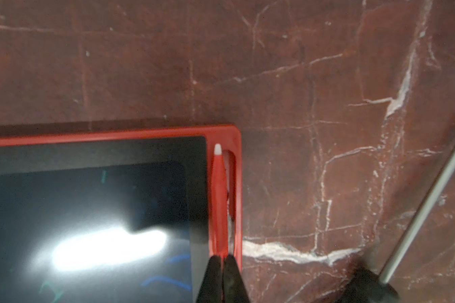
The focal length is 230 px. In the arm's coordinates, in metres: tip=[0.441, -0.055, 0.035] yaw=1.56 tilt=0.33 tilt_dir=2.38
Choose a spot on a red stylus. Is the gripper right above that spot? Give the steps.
Red stylus: at (218, 191)
Spot straight below the gripper: (217, 248)
Gap right in the image ≈ 0.001 m
Gap up in the image ≈ 0.028 m
Image right, in the arm's axes = (cos(yaw), sin(yaw)) = (cos(1.56), sin(1.56)) = (0.011, 1.000)
Image up, in the arm's axes = (-sin(yaw), cos(yaw)) = (-1.000, 0.011)
Move = gap right * image right + gap up * image up = 0.001 * (0.011, 1.000) + 0.028 * (-1.000, 0.011) = (-0.028, 0.001) m
Target = tip + move = (0.441, -0.055) + (-0.028, 0.001) = (0.413, -0.054) m
Length of the move = sqrt((-0.028)^2 + 0.001^2) = 0.028 m
Lined up (within 0.02 m)? 0.028 >= 0.02, so no
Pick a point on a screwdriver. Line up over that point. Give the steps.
Screwdriver: at (428, 205)
Spot straight below the gripper: (217, 248)
Gap right in the image ≈ 0.117 m
Gap up in the image ≈ 0.010 m
Image right, in the arm's axes = (cos(yaw), sin(yaw)) = (cos(1.56), sin(1.56)) = (0.011, 1.000)
Image up, in the arm's axes = (-sin(yaw), cos(yaw)) = (-1.000, 0.011)
Move = gap right * image right + gap up * image up = 0.117 * (0.011, 1.000) + 0.010 * (-1.000, 0.011) = (-0.009, 0.117) m
Target = tip + move = (0.441, -0.055) + (-0.009, 0.117) = (0.432, 0.062) m
Length of the move = sqrt((-0.009)^2 + 0.117^2) = 0.117 m
Lined up before the move (within 0.02 m)? 0.117 >= 0.02, so no
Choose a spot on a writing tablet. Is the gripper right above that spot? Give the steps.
Writing tablet: at (79, 139)
Spot straight below the gripper: (217, 248)
Gap right in the image ≈ -0.052 m
Gap up in the image ≈ 0.051 m
Image right, in the arm's axes = (cos(yaw), sin(yaw)) = (cos(1.56), sin(1.56)) = (0.011, 1.000)
Image up, in the arm's axes = (-sin(yaw), cos(yaw)) = (-1.000, 0.011)
Move = gap right * image right + gap up * image up = -0.052 * (0.011, 1.000) + 0.051 * (-1.000, 0.011) = (-0.052, -0.051) m
Target = tip + move = (0.441, -0.055) + (-0.052, -0.051) = (0.389, -0.106) m
Length of the move = sqrt((-0.052)^2 + (-0.051)^2) = 0.073 m
Lined up (within 0.02 m)? 0.073 >= 0.02, so no
